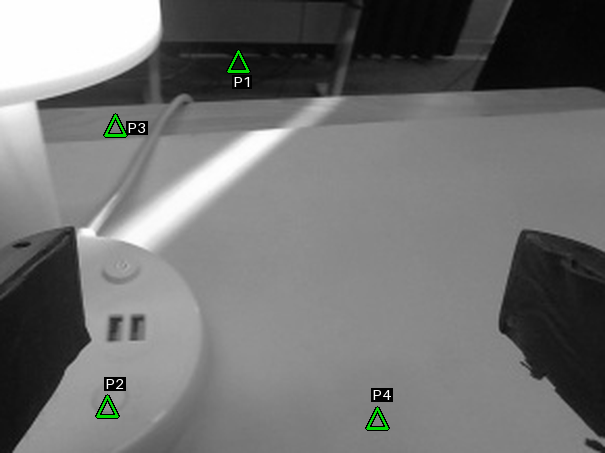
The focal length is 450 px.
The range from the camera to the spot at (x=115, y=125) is 37.4 centimeters.
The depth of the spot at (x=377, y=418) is 20.0 centimeters.
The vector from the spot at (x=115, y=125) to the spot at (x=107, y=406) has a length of 28.7 centimeters.
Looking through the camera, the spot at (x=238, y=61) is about 199.5 centimeters away.
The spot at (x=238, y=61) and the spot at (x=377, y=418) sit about 199.9 centimeters from each other.
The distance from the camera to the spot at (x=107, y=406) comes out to 14.8 centimeters.
